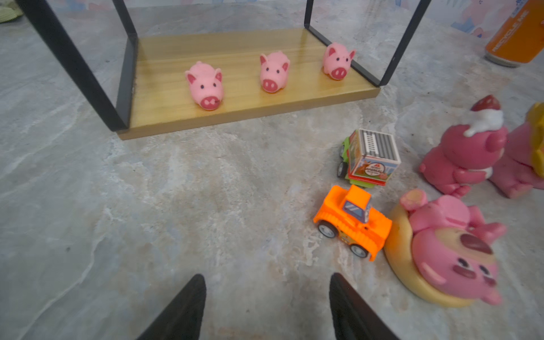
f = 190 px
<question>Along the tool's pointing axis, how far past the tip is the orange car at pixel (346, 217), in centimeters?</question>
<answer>3.3 cm along the approach axis.</answer>
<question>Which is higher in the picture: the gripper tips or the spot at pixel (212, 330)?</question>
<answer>In the picture, the gripper tips appear higher than the spot at pixel (212, 330).</answer>
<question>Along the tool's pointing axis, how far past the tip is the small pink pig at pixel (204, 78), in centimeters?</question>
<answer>13.1 cm along the approach axis.</answer>
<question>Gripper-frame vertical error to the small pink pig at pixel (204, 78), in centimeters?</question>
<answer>It's 8.2 cm up.</answer>
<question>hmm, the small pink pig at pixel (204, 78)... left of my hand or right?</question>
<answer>Easy: left.</answer>
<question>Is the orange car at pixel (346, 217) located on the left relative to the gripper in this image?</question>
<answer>No.</answer>
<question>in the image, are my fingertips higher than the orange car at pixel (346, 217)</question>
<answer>No.</answer>
